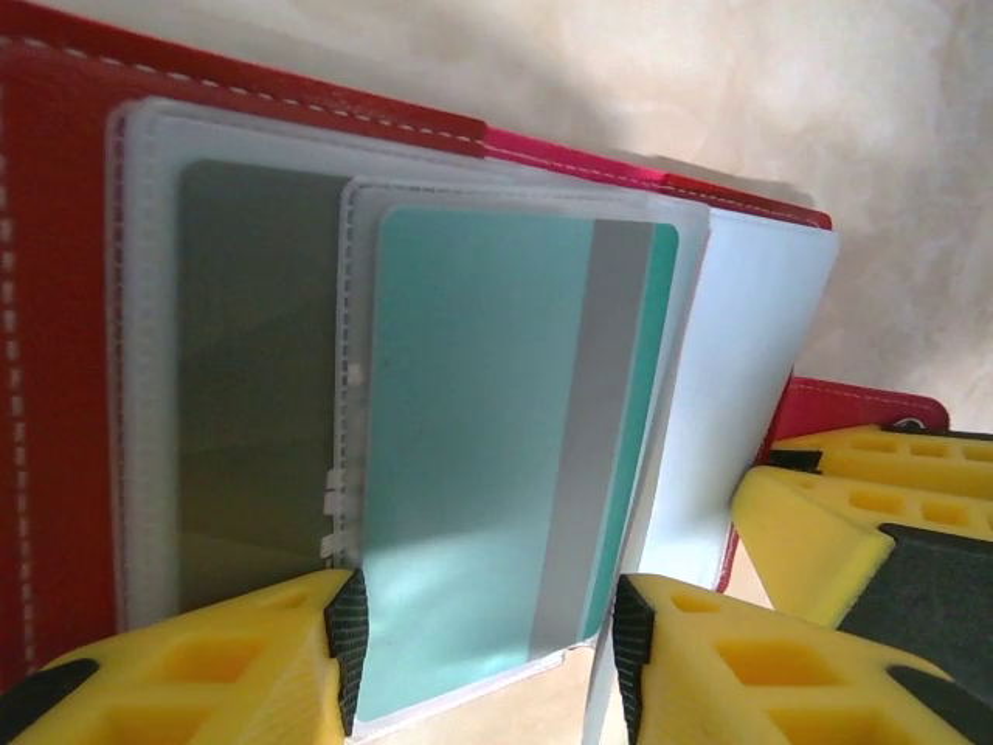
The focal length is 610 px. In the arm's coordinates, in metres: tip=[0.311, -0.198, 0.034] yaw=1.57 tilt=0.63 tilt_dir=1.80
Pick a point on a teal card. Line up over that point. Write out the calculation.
Teal card: at (481, 449)
Spot straight below the gripper: (456, 568)
Offset right in the picture: about 0.004 m
Offset up in the picture: about 0.021 m
Picture right, in the arm's axes = (cos(yaw), sin(yaw)) = (cos(1.57), sin(1.57)) = (0.001, 1.000)
Picture up, in the arm's axes = (-sin(yaw), cos(yaw)) = (-1.000, 0.001)
Move = offset right * picture right + offset up * picture up = 0.004 * (0.001, 1.000) + 0.021 * (-1.000, 0.001) = (-0.021, 0.004) m
Goal = tip + move = (0.311, -0.198) + (-0.021, 0.004) = (0.290, -0.194) m
Length of the move = sqrt((-0.021)^2 + 0.004^2) = 0.021 m
Lined up to begin with (within 0.02 m)? 0.021 >= 0.02, so no
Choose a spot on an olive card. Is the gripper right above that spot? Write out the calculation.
Olive card: at (256, 387)
Spot straight below the gripper: (456, 568)
Offset right in the picture: about -0.028 m
Offset up in the picture: about 0.037 m
Picture right, in the arm's axes = (cos(yaw), sin(yaw)) = (cos(1.57), sin(1.57)) = (0.001, 1.000)
Picture up, in the arm's axes = (-sin(yaw), cos(yaw)) = (-1.000, 0.001)
Move = offset right * picture right + offset up * picture up = -0.028 * (0.001, 1.000) + 0.037 * (-1.000, 0.001) = (-0.037, -0.028) m
Goal = tip + move = (0.311, -0.198) + (-0.037, -0.028) = (0.274, -0.226) m
Length of the move = sqrt((-0.037)^2 + (-0.028)^2) = 0.046 m
Lined up (within 0.02 m)? 0.046 >= 0.02, so no
